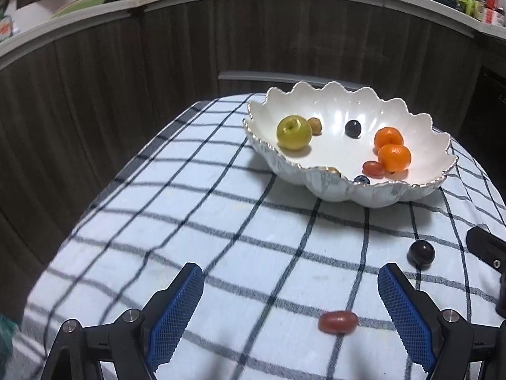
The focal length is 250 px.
[request] Reading this image like a line of English text, which would you reach first, the blueberry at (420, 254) or the green apple?
[reply] The green apple
[request] Suppose the robot spins its wrist half a turn around the camera's viewing axis. Would the green apple then appear right or left of the blueberry?
[reply] Right
[request] Suppose the image is a map with north at the bottom. Is the blueberry north of the green apple?
[reply] Yes
[request] Assuming identical actual sizes, which would cover fewer pixels: the blueberry or the green apple?
[reply] The green apple
[request] With two side-by-side cameras at this spot, which would have the bigger pixel offset between views: the green apple or the blueberry?
[reply] The blueberry
